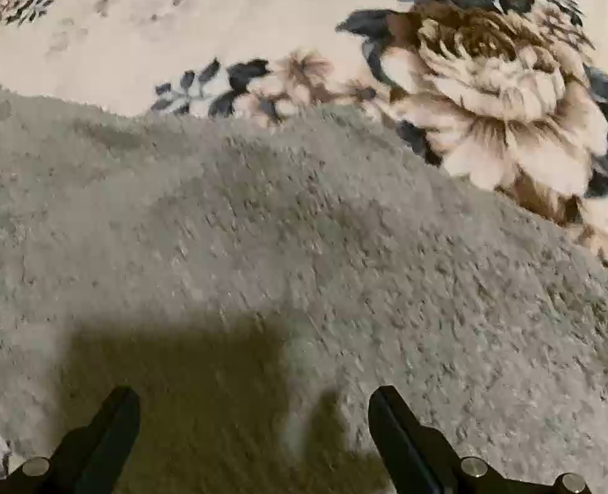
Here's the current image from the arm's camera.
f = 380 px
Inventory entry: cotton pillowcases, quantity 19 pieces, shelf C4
How far off is pixel (420,67) from the floral blanket at (495,75) in centimeters?
Answer:
About 6.3 cm
Less than 14 cm between the lens and the floral blanket at (495,75)? Answer yes or no.
Answer:
No
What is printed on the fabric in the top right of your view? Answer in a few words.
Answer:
A large cream and brown flower
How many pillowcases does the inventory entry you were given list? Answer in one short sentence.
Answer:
The entry lists 19 pieces.
From where this photo was taken, how far away is pixel (420,67) in centimeters?
Answer:
About 24.7 cm
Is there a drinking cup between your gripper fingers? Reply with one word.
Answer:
No
How far is pixel (454,94) to pixel (51,8) in centimeters?
Answer:
About 47.8 cm
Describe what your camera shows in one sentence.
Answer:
Two dark gripper fingers reach in at the bottom over a fuzzy grey cloth with a shadow on it, with a cream floral-patterned fabric showing behind it.
